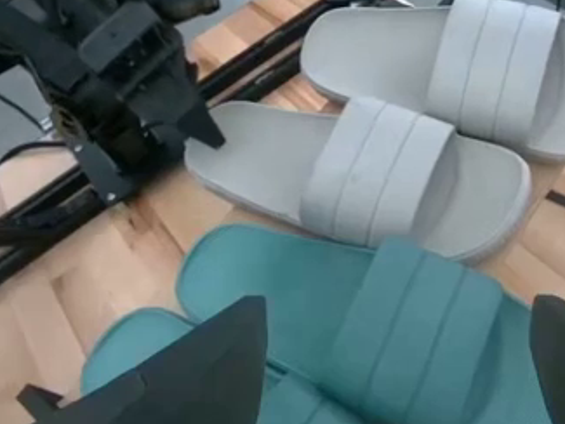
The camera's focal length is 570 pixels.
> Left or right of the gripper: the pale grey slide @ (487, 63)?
I'm going with right.
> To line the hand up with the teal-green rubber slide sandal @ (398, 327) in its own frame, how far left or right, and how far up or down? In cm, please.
The gripper should go 1.3 cm right and 10.2 cm down.
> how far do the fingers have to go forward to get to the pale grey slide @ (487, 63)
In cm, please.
Still 27.4 cm.
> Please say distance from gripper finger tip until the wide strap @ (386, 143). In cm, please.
Approximately 25.3 cm.
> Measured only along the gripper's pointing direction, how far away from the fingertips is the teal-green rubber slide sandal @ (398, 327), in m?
Roughly 0.160 m ahead of the tips.
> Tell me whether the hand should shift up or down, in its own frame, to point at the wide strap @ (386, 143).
In the tool frame, the vertical direction toward the wide strap @ (386, 143) is down.
